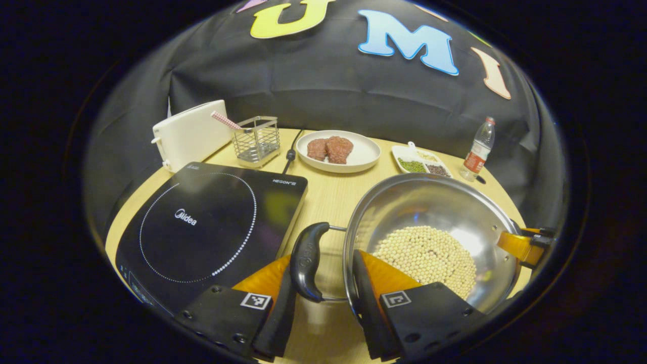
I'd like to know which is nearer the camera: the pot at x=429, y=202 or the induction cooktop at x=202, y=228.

The induction cooktop

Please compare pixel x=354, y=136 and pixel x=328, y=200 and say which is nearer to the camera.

Pixel x=328, y=200

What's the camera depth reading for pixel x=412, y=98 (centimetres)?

Roughly 39.1 cm

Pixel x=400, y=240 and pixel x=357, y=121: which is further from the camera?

Pixel x=357, y=121

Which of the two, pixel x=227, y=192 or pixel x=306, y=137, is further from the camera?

Pixel x=306, y=137

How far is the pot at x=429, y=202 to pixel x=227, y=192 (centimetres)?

Roughly 30.7 cm

